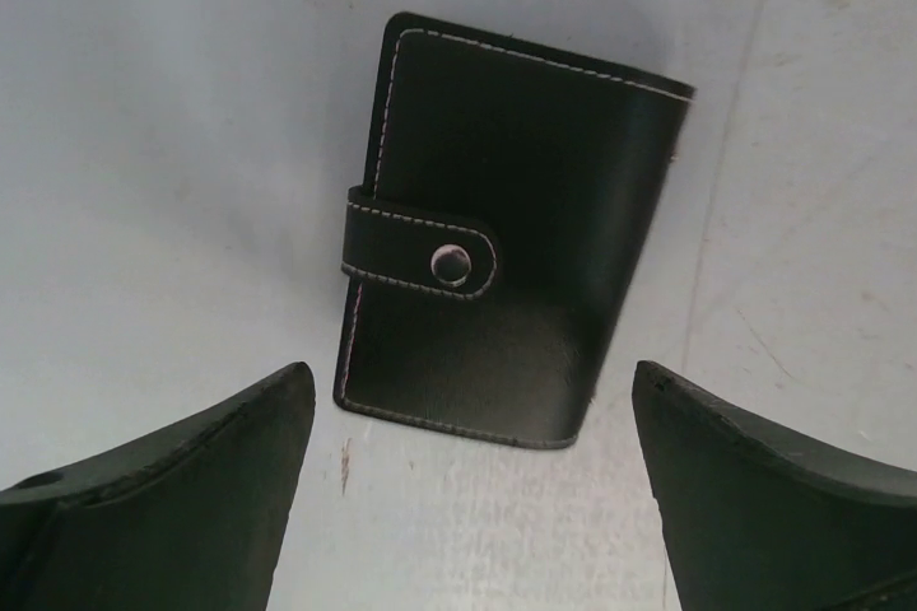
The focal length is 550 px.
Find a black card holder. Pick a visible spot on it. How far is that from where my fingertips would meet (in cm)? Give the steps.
Where the fingertips would meet: at (472, 373), depth ≈ 14.9 cm
Black card holder: at (525, 130), depth ≈ 12.2 cm
Forward = object depth - fingertip depth = 12.2 - 14.9 = -2.7 cm
Right of the fingertips ≈ 1.2 cm
Down from the fingertips ≈ -5.7 cm
Total distance = sqrt(forward^2 + right^2 + down^2) = sqrt((-2.7)^2 + 1.2^2 + (-5.7)^2) = 6.4 cm
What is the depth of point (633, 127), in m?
0.12
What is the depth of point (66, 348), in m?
0.17
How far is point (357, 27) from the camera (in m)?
0.14
